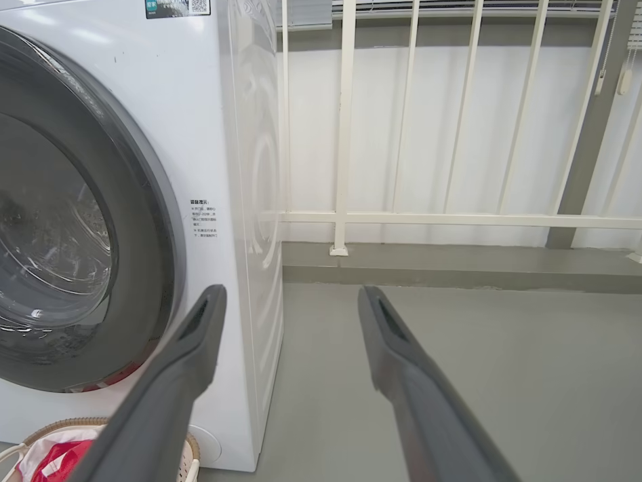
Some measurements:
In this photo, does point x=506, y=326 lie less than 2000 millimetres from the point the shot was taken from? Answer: Yes
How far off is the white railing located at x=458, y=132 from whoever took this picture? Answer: The white railing located at x=458, y=132 sits about 1327 millimetres away.
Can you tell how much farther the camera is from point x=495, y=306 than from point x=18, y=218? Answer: Looks like 718 millimetres.
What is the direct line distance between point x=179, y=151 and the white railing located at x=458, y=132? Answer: About 1206 millimetres, straight-line.
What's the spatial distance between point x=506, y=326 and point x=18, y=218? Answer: Approximately 1218 millimetres.
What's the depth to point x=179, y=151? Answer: It's about 366 millimetres away.
